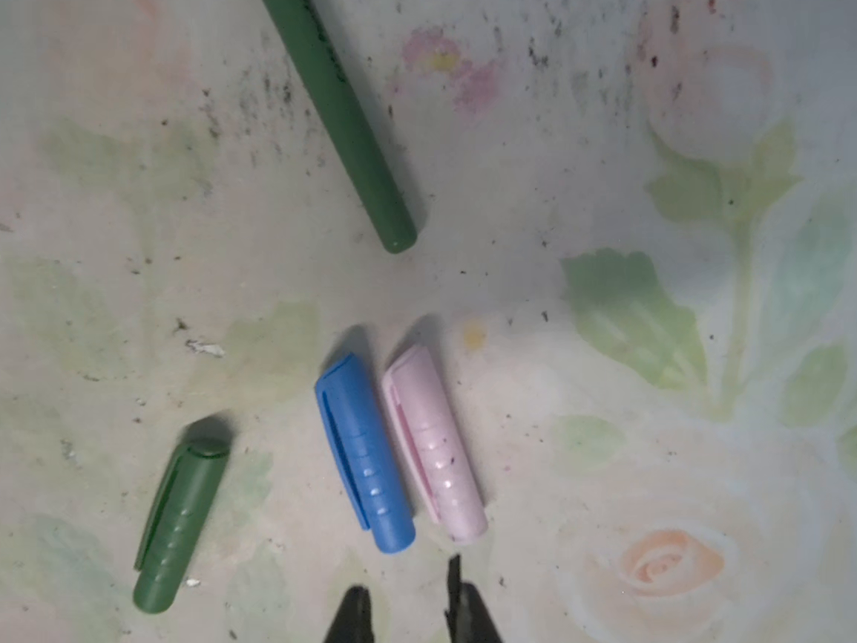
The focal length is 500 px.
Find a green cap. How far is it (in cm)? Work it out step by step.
Pixel: (182, 522)
Edges: (143, 610), (206, 439)
Size in the image = sqrt((206 - 143)^2 + (610 - 439)^2) = 182 px
Physical size: about 5.9 cm
Distance = focal length * physical size / size in the image = 500 * 5.9 / 182 = 16.2 cm
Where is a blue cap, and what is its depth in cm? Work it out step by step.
Pixel: (365, 454)
Edges: (335, 362), (394, 553)
Size in the image = sqrt((394 - 335)^2 + (553 - 362)^2) = 200 px
Physical size: about 5.8 cm
Distance = focal length * physical size / size in the image = 500 * 5.8 / 200 = 14.5 cm
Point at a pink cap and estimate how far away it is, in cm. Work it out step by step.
Pixel: (435, 446)
Edges: (400, 353), (465, 543)
Size in the image = sqrt((465 - 400)^2 + (543 - 353)^2) = 201 px
Physical size: about 5.7 cm
Distance = focal length * physical size / size in the image = 500 * 5.7 / 201 = 14.2 cm
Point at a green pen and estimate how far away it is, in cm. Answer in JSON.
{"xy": [328, 82], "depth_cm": 12.9}
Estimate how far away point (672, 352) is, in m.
0.148
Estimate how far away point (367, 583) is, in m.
0.169
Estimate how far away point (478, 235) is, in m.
0.144
